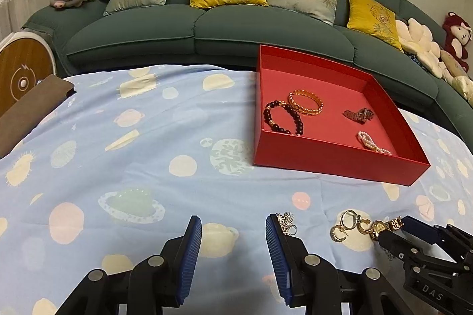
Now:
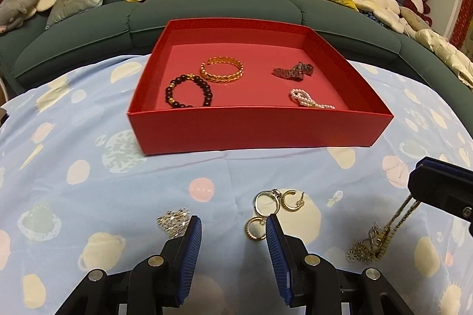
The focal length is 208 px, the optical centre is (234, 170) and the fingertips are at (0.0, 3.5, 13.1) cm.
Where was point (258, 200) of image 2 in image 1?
[345, 216]
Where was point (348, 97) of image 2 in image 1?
[397, 144]
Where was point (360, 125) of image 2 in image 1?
[405, 168]
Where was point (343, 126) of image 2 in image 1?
[393, 168]
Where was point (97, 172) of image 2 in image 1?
[206, 170]
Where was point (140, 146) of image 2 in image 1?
[252, 157]
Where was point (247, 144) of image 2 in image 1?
[330, 171]
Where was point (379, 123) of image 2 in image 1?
[418, 169]
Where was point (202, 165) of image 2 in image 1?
[302, 181]
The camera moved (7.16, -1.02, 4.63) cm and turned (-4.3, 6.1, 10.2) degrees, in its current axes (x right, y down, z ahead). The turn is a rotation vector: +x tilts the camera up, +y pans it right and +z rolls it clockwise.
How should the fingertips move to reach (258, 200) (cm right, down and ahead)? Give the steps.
Match in image 1: (345, 216)
Lens distortion: too large to triangulate
Depth ≈ 15.3 cm
Right of the camera = (x − centre x) × depth ÷ focal length = (258 − 234) × 15.3 ÷ 208 = 1.8 cm
Down from the camera = (y − centre y) × depth ÷ focal length = (200 − 170) × 15.3 ÷ 208 = 2.2 cm
Offset = (right, down, depth) − fingertips = (1.8, 2.2, 15.3) − (0.0, 3.5, 13.1) = (1.8, -1.3, 2.2) cm
Between the fingers? no
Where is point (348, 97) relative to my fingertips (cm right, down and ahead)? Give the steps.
Match in image 1: (397, 144)
Lens distortion: too large to triangulate
Depth ≈ 22.4 cm
Right of the camera ≈ 14.6 cm
Down from the camera ≈ -9.2 cm
Offset = (right, down, depth) − fingertips = (14.6, -9.2, 22.4) − (0.0, 3.5, 13.1) = (14.6, -12.7, 9.3) cm
Between the fingers? no
